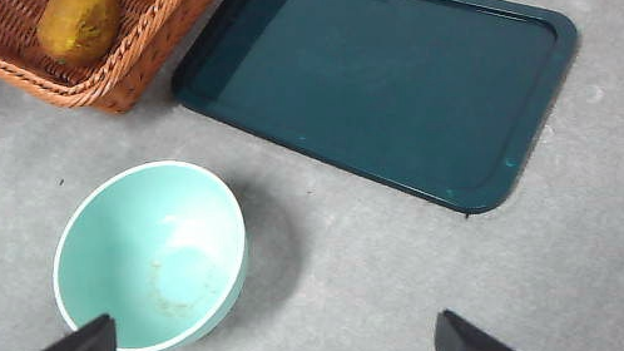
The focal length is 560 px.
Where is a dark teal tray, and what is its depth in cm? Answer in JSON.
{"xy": [379, 72], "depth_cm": 41.4}
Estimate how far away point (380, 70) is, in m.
0.414
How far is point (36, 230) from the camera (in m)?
0.430
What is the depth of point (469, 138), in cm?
37.3
